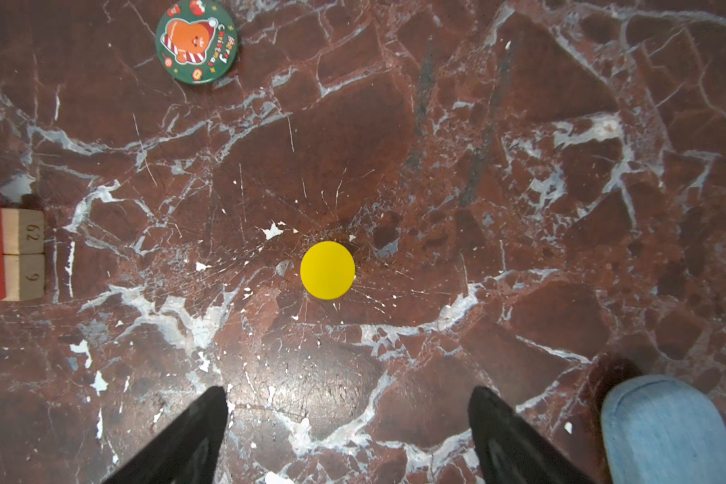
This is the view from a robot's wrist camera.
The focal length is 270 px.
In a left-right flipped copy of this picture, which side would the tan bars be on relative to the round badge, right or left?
right
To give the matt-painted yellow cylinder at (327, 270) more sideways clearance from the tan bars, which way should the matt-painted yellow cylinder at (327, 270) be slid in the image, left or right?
right
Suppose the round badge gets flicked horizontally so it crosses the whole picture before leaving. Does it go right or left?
right
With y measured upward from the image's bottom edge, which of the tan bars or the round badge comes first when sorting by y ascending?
the tan bars
